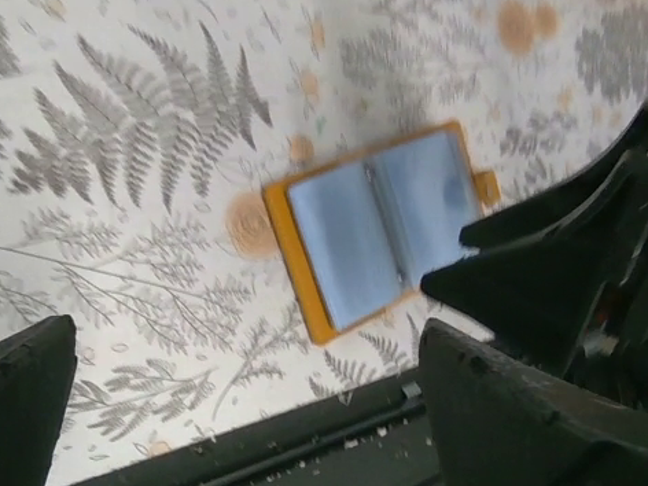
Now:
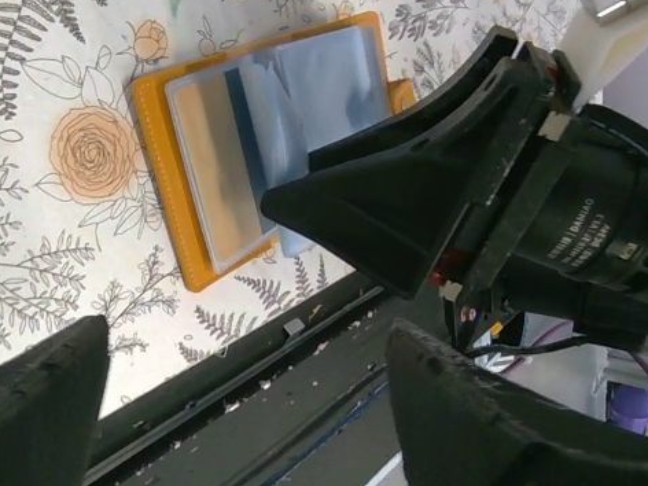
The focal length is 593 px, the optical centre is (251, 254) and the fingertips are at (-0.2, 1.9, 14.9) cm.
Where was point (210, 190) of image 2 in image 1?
[338, 259]
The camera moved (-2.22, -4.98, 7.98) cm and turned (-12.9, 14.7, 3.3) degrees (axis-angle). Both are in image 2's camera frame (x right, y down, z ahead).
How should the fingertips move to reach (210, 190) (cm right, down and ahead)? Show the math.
Same point in image 1: (338, 259)
Lens distortion: small
With the camera's turn undone = (338, 259) rotated by (12.9, -14.7, -3.3) degrees = (181, 122)
Shift in y = 122 - 190 = -68 px
Pixels from centre = 122 - 254 = -132 px
Depth = (focal length * move down - pixels from centre * move ahead) / shift = (593 * (-4.98) - (-132) * 7.98) / (-68) = (-2953.14 - (-1053.36)) / (-68) = -1899.78 / (-68) = 27.9 cm
Right of the camera = (x - centre x) * depth / focal length = (210 - 251) * 27.9 / 593 = -1.9 cm
Down from the camera = (y - centre y) * depth / focal length = (190 - 254) * 27.9 / 593 = -3.0 cm
Offset = (right, down, depth) - fingertips = (-1.9, -3.0, 27.9) - (-0.2, 1.9, 14.9) = (-1.7, -4.9, 13.0) cm
Between the fingers? no
